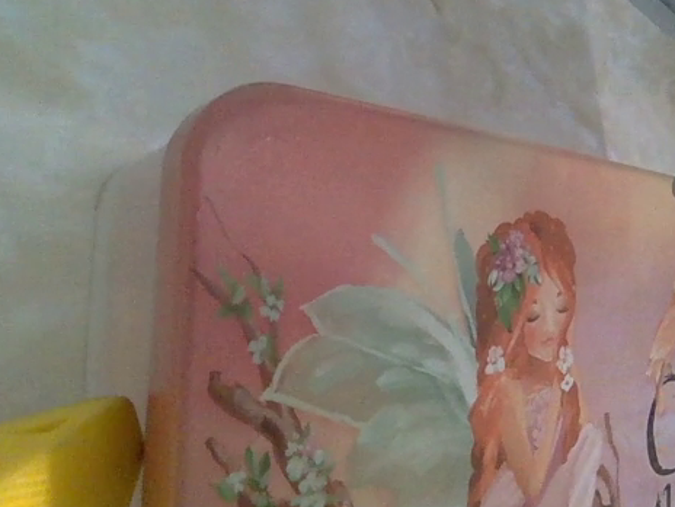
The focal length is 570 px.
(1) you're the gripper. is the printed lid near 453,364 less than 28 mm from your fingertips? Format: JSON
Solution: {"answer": true}
